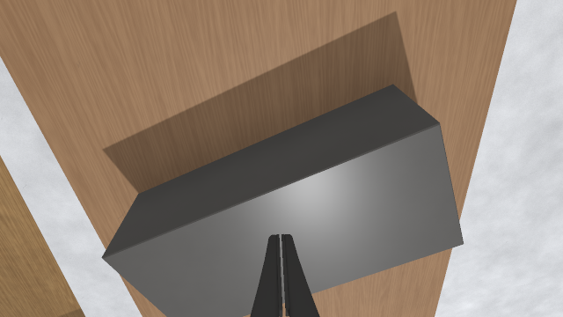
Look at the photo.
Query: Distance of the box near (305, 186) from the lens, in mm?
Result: 206 mm, roughly.
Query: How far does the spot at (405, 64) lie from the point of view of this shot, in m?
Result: Estimated at 0.249 m.
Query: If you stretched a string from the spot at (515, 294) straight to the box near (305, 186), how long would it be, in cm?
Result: Around 39.9 cm, point to point.
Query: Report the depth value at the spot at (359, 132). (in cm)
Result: Estimated at 21.8 cm.
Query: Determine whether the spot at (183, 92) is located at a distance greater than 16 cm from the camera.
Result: Yes
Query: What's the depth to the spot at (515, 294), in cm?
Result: Looks like 41.5 cm.
